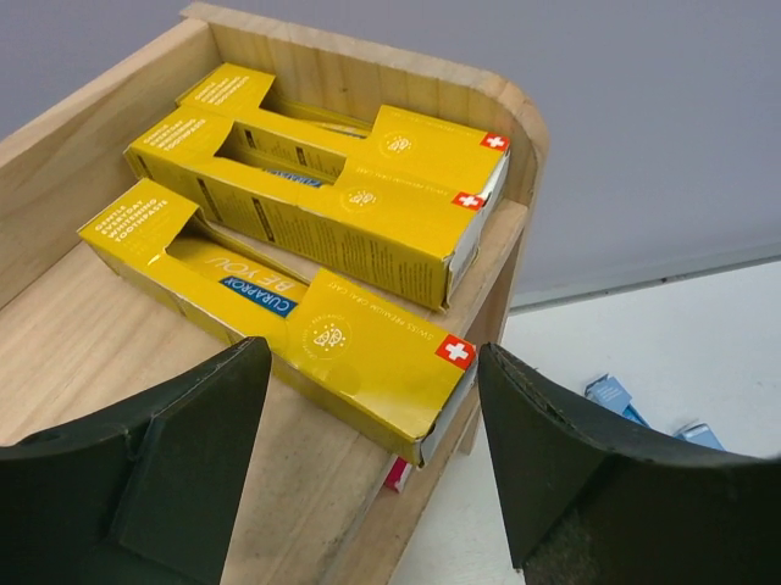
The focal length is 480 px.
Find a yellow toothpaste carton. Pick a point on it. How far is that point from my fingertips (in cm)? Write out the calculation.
Where the fingertips would meet: at (371, 353), depth ≈ 14.9 cm
Yellow toothpaste carton: at (399, 232), depth ≈ 17.1 cm
Forward = object depth - fingertip depth = 17.1 - 14.9 = 2.2 cm
Right of the fingertips ≈ 0.9 cm
Down from the fingertips ≈ -4.1 cm
Total distance = √(forward² + right² + down²) = √(2.2² + 0.9² + (-4.1)²) = 4.7 cm
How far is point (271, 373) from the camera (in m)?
0.18
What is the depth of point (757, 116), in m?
0.51
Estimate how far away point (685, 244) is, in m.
0.69
